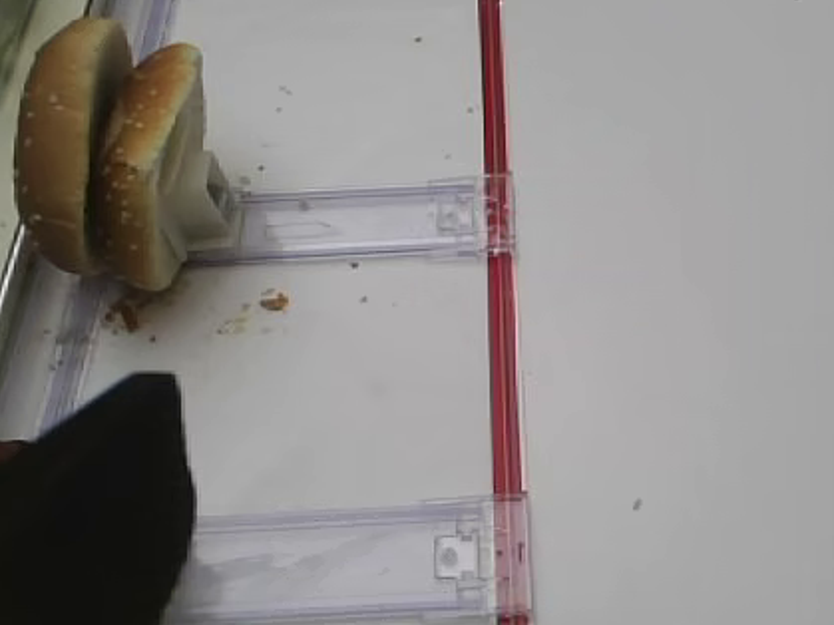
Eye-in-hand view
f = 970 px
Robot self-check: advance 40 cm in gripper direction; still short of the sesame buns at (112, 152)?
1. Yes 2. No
2

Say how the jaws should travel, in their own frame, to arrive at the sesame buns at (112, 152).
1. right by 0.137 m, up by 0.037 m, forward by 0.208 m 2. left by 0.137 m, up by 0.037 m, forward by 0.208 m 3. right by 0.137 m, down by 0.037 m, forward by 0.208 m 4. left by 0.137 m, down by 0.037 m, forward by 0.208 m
4

